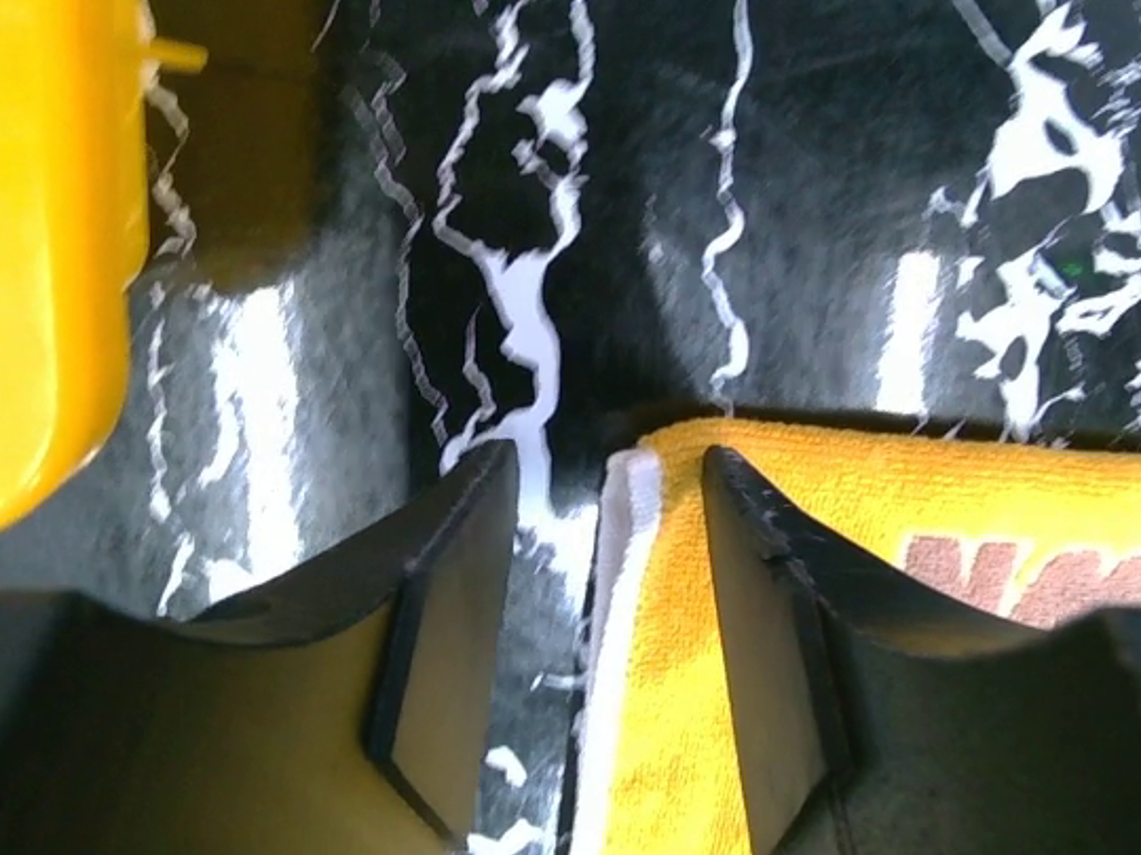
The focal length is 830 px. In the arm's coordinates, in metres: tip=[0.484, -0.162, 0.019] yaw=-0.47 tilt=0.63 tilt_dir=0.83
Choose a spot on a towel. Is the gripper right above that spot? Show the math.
Towel: at (1034, 535)
Spot straight below the gripper: (604, 464)
Error right in the image ~ 0.082 m
Error up in the image ~ -0.014 m
Image right, in the arm's axes = (cos(yaw), sin(yaw)) = (cos(-0.47), sin(-0.47)) = (0.892, -0.453)
Image up, in the arm's axes = (-sin(yaw), cos(yaw)) = (0.453, 0.892)
Move = error right * image right + error up * image up = 0.082 * (0.892, -0.453) + (-0.014) * (0.453, 0.892) = (0.067, -0.050) m
Goal = tip + move = (0.484, -0.162) + (0.067, -0.050) = (0.551, -0.212) m
Length of the move = sqrt(0.067**2 + (-0.050)**2) = 0.084 m
Lined up (within 0.02 m)? 0.084 >= 0.02, so no
